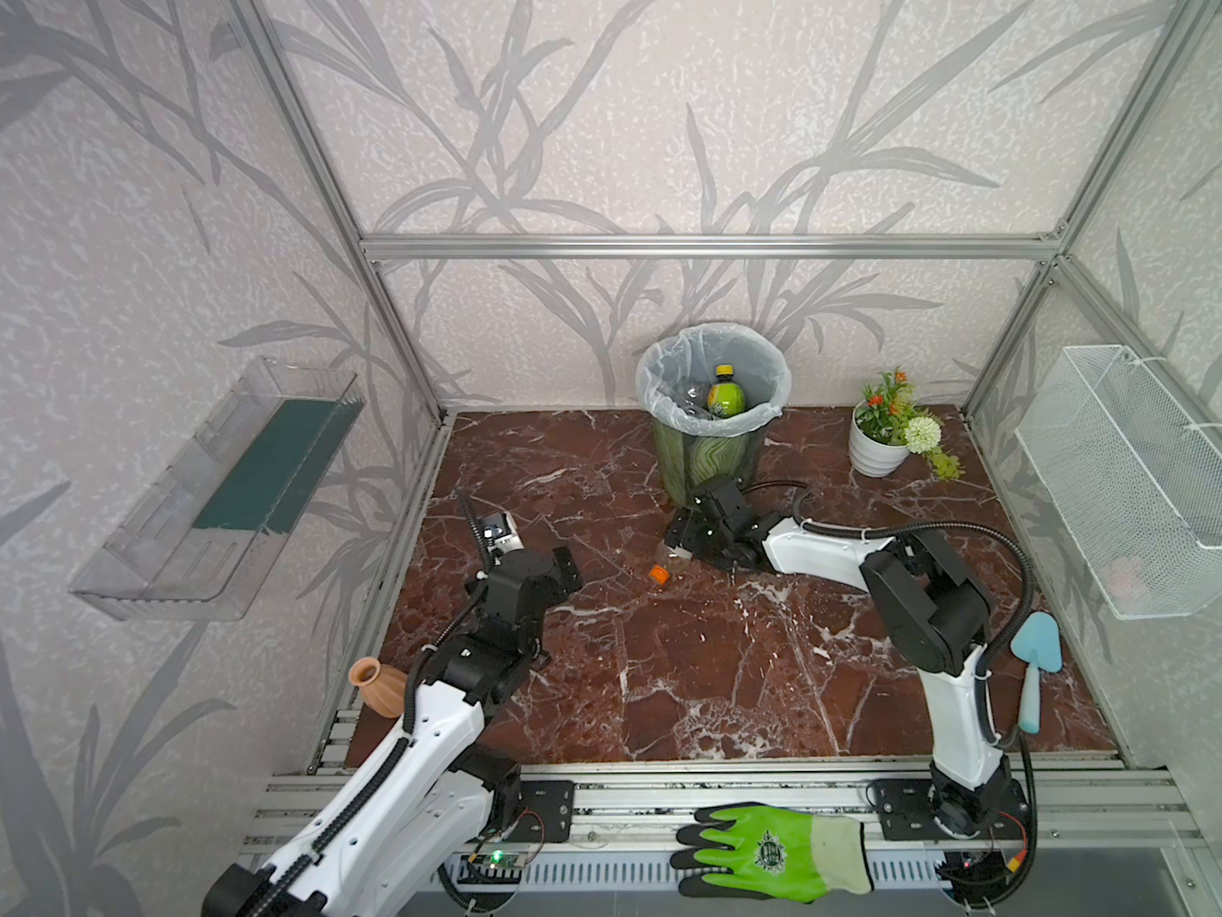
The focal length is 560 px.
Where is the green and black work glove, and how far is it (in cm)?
(757, 850), 70.8 cm
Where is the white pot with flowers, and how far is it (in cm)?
(889, 423), 102.9 cm
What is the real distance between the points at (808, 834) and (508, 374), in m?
0.98
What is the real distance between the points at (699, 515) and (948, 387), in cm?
69.2
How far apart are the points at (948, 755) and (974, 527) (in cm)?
29.4
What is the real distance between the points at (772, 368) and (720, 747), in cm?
58.7
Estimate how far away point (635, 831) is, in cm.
74.0
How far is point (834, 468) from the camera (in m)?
1.14
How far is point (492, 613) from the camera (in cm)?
59.9
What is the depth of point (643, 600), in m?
0.95
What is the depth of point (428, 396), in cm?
122.1
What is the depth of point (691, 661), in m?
0.89
